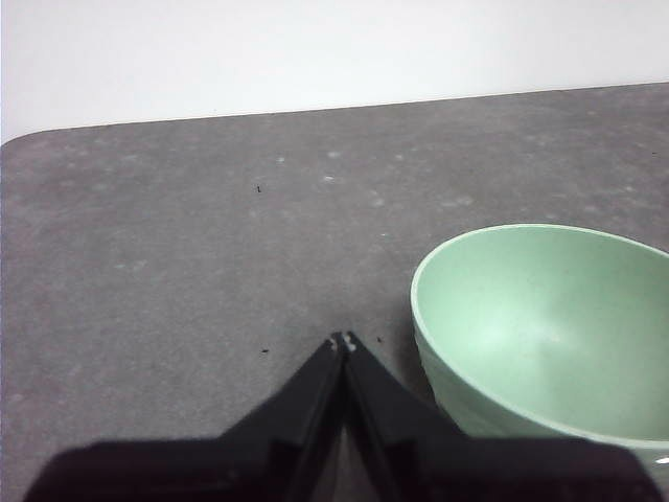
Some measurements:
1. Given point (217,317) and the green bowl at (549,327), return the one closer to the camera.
The green bowl at (549,327).
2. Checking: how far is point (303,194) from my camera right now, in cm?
49.8 cm.
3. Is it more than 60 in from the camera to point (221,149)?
No.
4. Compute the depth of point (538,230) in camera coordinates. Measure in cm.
27.7 cm.
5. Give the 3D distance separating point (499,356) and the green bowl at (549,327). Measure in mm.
36 mm.
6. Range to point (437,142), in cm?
61.6 cm.
